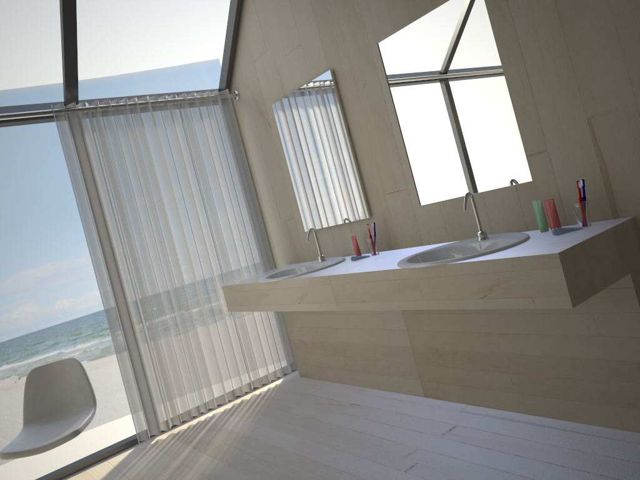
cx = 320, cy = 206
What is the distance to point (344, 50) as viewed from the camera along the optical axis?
9.99ft

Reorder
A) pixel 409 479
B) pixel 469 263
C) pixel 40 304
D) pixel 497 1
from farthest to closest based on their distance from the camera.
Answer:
1. pixel 40 304
2. pixel 497 1
3. pixel 409 479
4. pixel 469 263

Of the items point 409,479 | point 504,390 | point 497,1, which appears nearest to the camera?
point 409,479

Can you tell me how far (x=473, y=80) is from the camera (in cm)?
244

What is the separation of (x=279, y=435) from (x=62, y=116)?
2224mm

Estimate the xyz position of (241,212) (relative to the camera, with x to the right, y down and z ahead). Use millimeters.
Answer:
(-549, 42, 3875)

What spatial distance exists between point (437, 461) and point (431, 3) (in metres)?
1.97

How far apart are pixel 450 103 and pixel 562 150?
0.58 metres

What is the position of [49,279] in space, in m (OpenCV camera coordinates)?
(-6.04, 1.62, 12.37)

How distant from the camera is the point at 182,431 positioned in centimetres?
337

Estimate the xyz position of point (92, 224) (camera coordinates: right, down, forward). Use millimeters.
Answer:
(-1353, 103, 3295)

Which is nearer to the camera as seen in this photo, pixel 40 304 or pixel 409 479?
pixel 409 479

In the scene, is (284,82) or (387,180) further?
(284,82)

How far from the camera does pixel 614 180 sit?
205 centimetres

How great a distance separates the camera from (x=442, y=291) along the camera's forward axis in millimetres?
2114

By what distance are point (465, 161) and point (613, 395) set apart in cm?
112

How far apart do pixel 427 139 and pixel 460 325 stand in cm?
91

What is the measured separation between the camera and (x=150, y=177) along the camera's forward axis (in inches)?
141

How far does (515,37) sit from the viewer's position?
2.24 metres

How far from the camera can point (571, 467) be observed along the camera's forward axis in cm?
193

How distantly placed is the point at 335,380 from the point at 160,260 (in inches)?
53.1

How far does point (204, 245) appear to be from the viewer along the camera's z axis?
12.1 ft

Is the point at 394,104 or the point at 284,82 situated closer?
the point at 394,104
